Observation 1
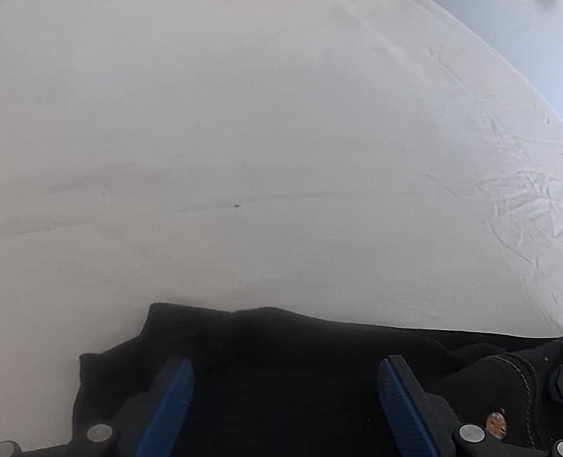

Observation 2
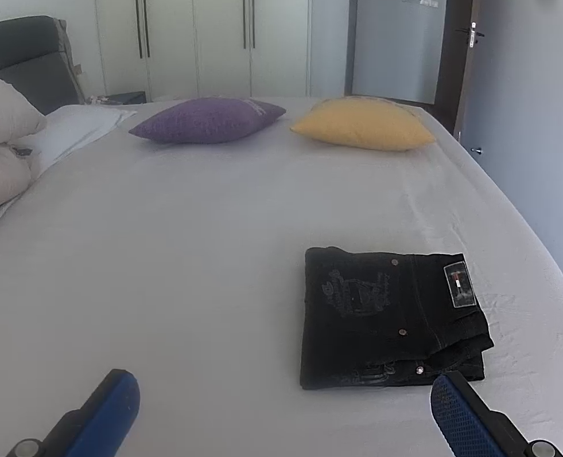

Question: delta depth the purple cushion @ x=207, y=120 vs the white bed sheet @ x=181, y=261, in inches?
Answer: ~16.0 inches.

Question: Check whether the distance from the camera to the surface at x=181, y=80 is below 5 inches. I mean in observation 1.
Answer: No.

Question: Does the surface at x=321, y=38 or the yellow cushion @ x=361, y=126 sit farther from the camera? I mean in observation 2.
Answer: The surface at x=321, y=38.

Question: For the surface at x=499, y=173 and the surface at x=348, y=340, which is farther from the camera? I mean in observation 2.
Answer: The surface at x=499, y=173.

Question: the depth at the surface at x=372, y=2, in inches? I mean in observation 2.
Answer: ~131.0 inches.

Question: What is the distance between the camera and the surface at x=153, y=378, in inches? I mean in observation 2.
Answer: ~16.8 inches.

